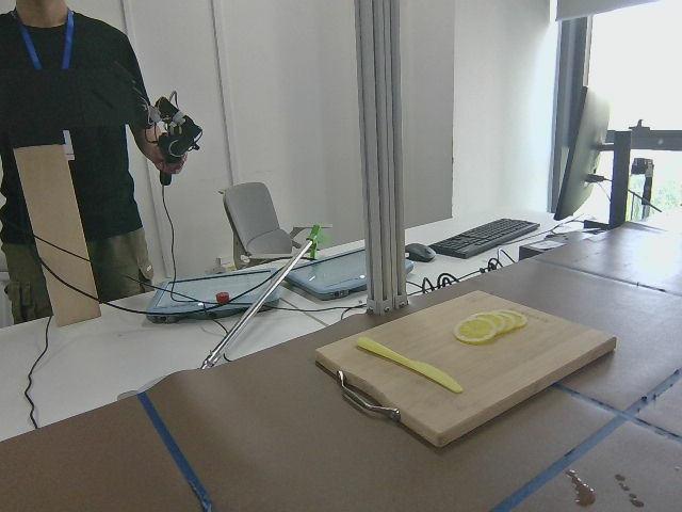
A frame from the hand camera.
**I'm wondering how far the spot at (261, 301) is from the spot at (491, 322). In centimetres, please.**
That's roughly 52.6 cm.

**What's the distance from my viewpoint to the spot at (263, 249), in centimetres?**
Somewhere near 217.3 cm.

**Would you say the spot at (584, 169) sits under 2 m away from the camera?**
Yes.

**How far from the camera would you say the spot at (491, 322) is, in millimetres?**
Roughly 694 mm.

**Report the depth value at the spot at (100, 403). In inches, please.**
About 31.6 in.

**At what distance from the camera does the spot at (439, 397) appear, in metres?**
Somewhere near 0.548 m.

